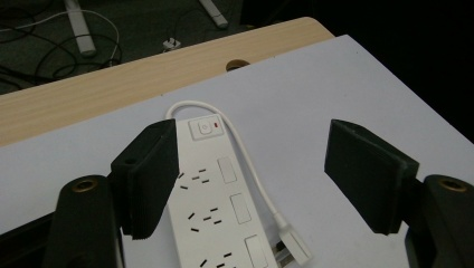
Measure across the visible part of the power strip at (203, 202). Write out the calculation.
Physical size ≈ 8.3 cm
Edges: (170, 215), (247, 187)
Apparent size = √((247 − 170)² + (215 − 187)²) = 82 px
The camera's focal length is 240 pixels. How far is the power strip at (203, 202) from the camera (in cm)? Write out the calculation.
Depth = focal length × physical size / apparent size = 240 × 8.3 / 82 = 24.3 cm
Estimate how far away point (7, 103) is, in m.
0.319
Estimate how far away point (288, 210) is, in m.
0.280
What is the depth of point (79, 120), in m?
0.322
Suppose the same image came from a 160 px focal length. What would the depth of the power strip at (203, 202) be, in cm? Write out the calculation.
Depth = focal length × physical size / apparent size = 160 × 8.3 / 82 = 16.2 cm
